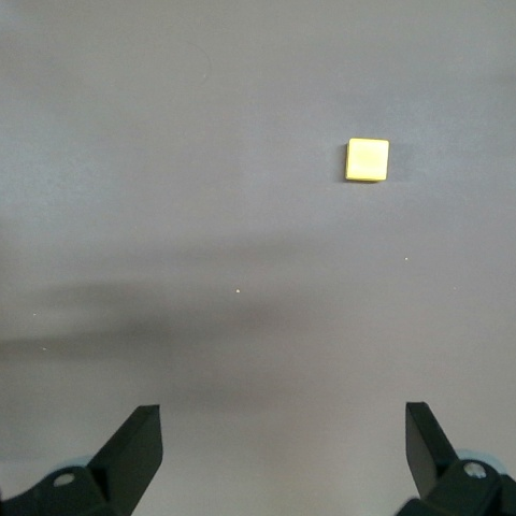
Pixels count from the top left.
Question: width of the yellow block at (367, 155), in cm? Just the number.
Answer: 5.0

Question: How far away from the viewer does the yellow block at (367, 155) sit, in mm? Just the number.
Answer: 529

